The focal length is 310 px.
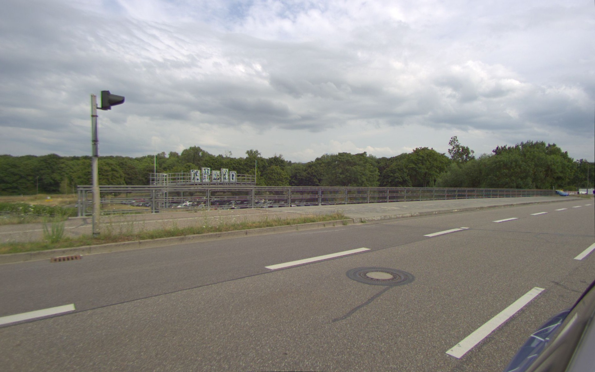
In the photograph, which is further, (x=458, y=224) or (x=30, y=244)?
(x=458, y=224)

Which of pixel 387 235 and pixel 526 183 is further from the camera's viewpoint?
pixel 526 183

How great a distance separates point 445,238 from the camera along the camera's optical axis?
884cm

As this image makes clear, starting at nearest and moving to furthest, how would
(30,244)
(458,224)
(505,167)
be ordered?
(30,244) < (458,224) < (505,167)

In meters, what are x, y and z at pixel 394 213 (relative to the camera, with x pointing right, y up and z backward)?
(4.75, -1.39, -14.49)

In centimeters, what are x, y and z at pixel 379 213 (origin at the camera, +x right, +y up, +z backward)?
(397, -137, -1421)

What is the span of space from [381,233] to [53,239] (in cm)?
857

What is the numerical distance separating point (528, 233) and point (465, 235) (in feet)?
7.23

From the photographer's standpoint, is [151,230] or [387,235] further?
[387,235]

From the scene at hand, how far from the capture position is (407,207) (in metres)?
17.8

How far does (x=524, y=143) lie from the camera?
58.6 m

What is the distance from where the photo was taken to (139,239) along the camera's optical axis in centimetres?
754

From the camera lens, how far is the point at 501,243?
8.09 m

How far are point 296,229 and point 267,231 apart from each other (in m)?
1.09

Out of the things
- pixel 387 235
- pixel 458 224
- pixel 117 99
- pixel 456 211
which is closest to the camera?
pixel 117 99

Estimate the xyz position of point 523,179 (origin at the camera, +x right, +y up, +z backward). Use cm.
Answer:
(3552, 36, -4750)

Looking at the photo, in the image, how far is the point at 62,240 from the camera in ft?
22.8

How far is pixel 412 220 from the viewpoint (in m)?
13.0

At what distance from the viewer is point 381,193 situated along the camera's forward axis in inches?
834

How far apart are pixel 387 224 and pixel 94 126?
1000 cm

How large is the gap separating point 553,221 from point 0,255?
58.8 feet

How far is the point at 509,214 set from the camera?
53.4 ft

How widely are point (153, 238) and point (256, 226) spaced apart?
10.3ft
